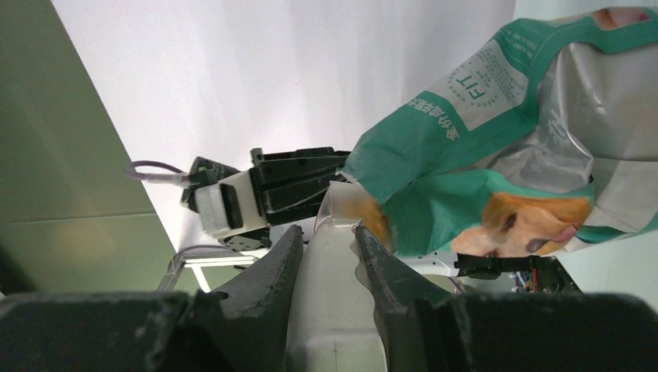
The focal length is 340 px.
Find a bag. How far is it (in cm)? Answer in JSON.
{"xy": [506, 167], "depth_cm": 21.9}
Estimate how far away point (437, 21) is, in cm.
69.3
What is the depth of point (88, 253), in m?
1.667
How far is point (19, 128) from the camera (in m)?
1.334
